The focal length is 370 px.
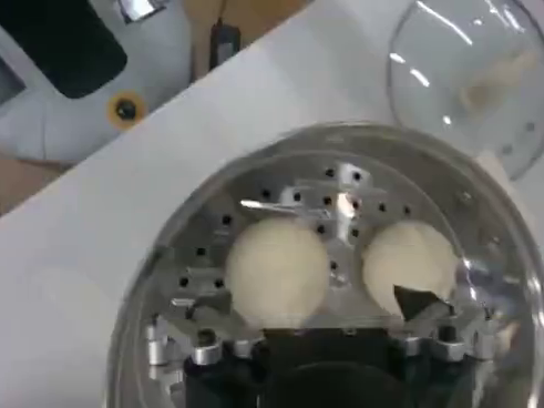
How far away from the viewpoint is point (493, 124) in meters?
0.496

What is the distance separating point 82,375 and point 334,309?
26.5cm

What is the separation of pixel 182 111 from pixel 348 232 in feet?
0.776

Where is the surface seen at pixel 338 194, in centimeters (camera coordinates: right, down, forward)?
(5.4, -0.7, 29.3)

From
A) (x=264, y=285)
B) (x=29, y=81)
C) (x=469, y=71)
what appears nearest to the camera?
(x=264, y=285)

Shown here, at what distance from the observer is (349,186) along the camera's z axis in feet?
0.967

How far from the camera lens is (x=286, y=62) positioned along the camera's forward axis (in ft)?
1.480

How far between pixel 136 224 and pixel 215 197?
0.160 meters

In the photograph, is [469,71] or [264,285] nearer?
[264,285]

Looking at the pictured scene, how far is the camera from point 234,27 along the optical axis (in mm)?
1260

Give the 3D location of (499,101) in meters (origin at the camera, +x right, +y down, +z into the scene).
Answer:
(0.322, -0.145, 0.498)

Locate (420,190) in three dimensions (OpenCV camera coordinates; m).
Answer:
(0.128, -0.012, 0.308)

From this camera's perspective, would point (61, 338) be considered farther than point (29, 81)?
No

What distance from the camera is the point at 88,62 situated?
85.8 centimetres

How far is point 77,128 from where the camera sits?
906 millimetres

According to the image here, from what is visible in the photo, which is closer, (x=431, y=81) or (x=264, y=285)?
(x=264, y=285)

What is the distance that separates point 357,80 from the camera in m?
0.468

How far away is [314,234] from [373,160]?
0.088 meters

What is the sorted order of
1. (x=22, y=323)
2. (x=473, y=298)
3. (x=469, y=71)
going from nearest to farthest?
(x=473, y=298)
(x=22, y=323)
(x=469, y=71)

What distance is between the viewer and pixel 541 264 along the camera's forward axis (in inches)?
10.01

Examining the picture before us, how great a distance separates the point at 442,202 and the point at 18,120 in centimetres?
93.7

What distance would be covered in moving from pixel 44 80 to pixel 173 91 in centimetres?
28.0

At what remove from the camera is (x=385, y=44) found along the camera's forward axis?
47.8 cm
